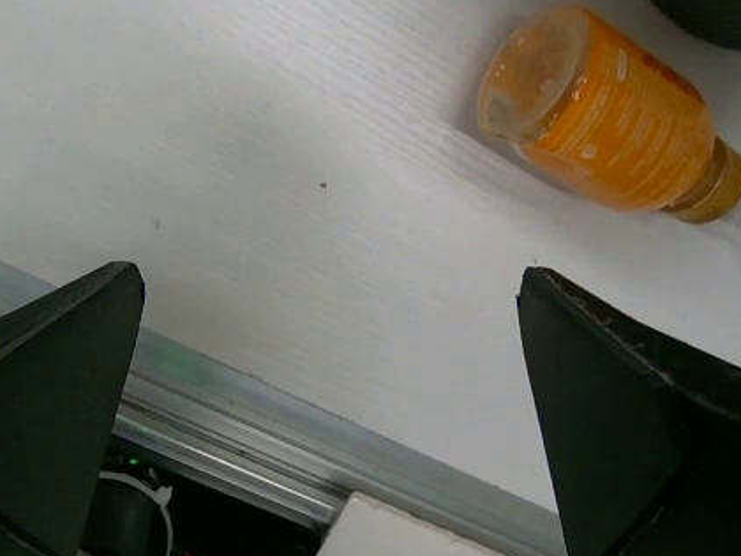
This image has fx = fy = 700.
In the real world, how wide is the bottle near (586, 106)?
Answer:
approximately 57 mm
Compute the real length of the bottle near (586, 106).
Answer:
approximately 122 mm
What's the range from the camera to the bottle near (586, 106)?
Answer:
approximately 247 mm
